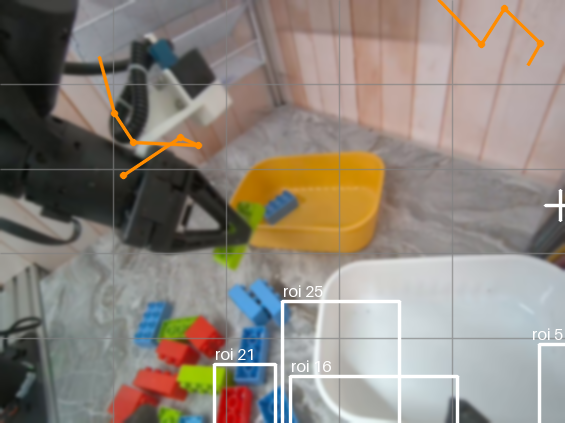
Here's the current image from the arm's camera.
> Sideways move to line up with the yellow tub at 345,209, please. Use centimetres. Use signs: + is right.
8.5
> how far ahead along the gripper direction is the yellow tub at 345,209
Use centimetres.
40.8
